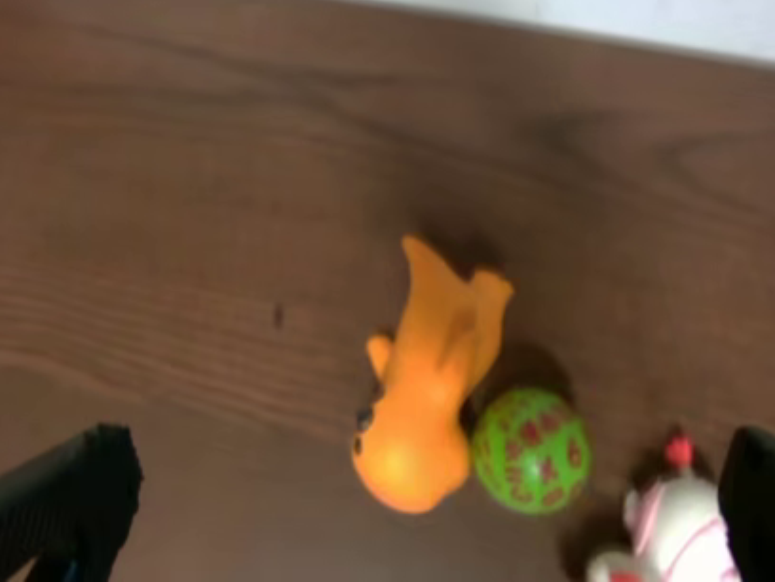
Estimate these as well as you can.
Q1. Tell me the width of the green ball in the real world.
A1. Approximately 2.5 inches.

